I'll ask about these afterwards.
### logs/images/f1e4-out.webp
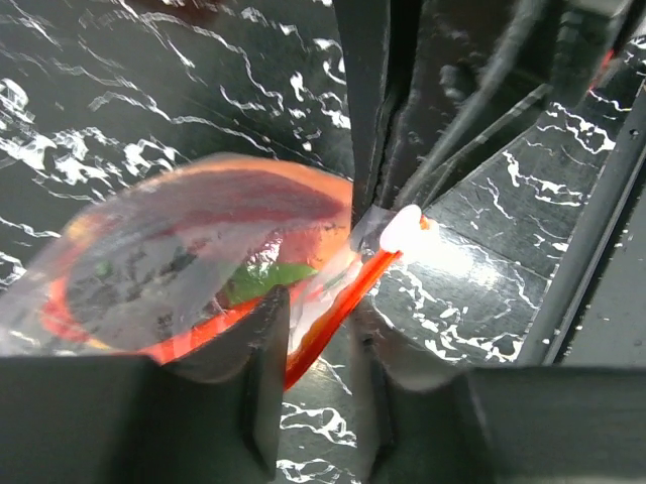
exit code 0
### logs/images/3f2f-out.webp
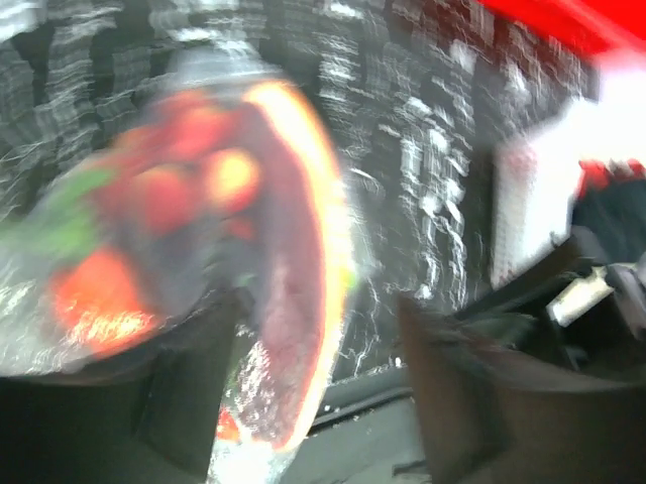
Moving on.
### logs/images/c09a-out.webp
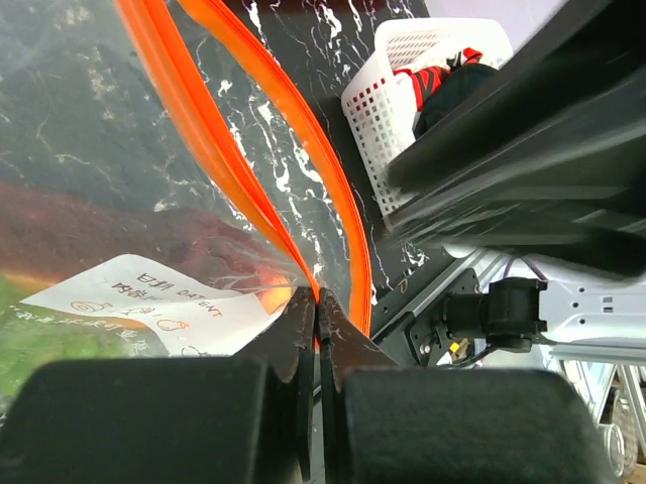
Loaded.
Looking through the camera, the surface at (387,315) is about 51.5 cm away.
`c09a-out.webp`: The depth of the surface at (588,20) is 10.7 cm.
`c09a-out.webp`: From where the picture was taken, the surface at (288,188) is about 42.3 cm away.
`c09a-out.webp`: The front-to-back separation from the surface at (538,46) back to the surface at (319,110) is 34.9 cm.
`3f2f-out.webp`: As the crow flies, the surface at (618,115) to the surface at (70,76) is 84.2 cm.
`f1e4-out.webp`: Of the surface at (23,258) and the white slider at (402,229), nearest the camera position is the white slider at (402,229).
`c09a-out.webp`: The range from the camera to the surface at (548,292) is 45.1 cm.
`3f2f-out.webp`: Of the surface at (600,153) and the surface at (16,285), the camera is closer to the surface at (16,285).
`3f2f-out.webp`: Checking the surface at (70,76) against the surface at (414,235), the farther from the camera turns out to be the surface at (414,235).
